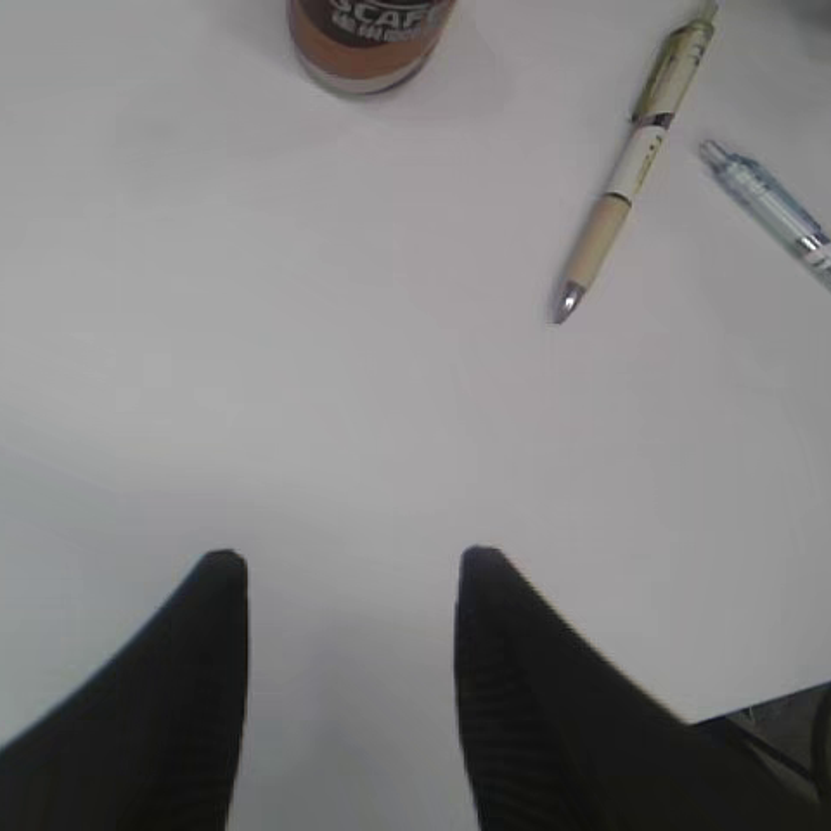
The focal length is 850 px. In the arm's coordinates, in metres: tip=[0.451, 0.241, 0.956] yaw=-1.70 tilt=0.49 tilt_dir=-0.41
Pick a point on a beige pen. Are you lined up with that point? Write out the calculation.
Beige pen: at (686, 47)
Spot straight below the gripper: (271, 524)
Error right in the picture: about 0.161 m
Error up in the picture: about 0.186 m
Picture right, in the arm's axes = (cos(yaw), sin(yaw)) = (cos(-1.70), sin(-1.70)) = (-0.129, -0.992)
Picture up, in the arm's axes = (-sin(yaw), cos(yaw)) = (0.992, -0.129)
Move = error right * picture right + error up * picture up = 0.161 * (-0.129, -0.992) + 0.186 * (0.992, -0.129) = (0.164, -0.184) m
Goal = tip + move = (0.451, 0.241) + (0.164, -0.184) = (0.615, 0.057) m
Length of the move = sqrt(0.164^2 + (-0.184)^2) = 0.246 m
Lined up (within 0.02 m)? 0.246 >= 0.02, so no
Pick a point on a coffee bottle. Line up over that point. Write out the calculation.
Coffee bottle: at (359, 47)
Spot straight below the gripper: (271, 524)
Error right in the picture: about 0.026 m
Error up in the picture: about 0.161 m
Picture right, in the arm's axes = (cos(yaw), sin(yaw)) = (cos(-1.70), sin(-1.70)) = (-0.129, -0.992)
Picture up, in the arm's axes = (-sin(yaw), cos(yaw)) = (0.992, -0.129)
Move = error right * picture right + error up * picture up = 0.026 * (-0.129, -0.992) + 0.161 * (0.992, -0.129) = (0.156, -0.047) m
Goal = tip + move = (0.451, 0.241) + (0.156, -0.047) = (0.607, 0.194) m
Length of the move = sqrt(0.156^2 + (-0.047)^2) = 0.163 m
Lined up to begin with (within 0.02 m)? 0.163 >= 0.02, so no
